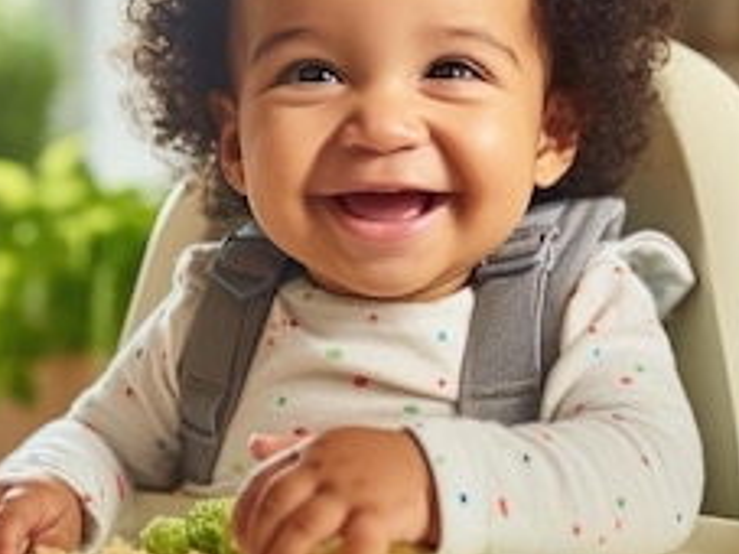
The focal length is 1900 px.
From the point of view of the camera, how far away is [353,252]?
3.01 feet

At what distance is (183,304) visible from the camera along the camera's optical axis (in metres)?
1.04

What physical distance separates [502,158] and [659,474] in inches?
6.8

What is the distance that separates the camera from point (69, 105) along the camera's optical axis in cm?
242

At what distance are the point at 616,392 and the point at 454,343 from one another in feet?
0.33

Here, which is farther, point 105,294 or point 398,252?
point 105,294

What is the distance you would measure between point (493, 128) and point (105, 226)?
896 mm

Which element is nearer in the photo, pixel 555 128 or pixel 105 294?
pixel 555 128

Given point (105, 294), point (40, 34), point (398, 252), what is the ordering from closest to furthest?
point (398, 252)
point (105, 294)
point (40, 34)

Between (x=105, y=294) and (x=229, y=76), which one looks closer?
(x=229, y=76)

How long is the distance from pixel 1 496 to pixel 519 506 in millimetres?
237

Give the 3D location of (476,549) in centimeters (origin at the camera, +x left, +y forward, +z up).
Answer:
(-4, 77, -11)

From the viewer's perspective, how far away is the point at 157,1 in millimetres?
1043

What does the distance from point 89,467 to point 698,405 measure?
0.33 metres

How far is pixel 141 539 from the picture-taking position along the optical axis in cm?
86

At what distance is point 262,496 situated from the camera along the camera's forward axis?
2.48 ft

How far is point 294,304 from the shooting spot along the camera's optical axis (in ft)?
3.27

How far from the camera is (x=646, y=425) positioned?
867mm

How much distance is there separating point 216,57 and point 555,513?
36 cm

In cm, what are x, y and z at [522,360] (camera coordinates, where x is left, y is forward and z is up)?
(-8, 94, -4)

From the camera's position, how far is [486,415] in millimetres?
933

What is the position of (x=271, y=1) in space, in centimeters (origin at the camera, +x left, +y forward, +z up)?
(5, 92, 13)

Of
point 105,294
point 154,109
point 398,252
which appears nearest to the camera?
point 398,252
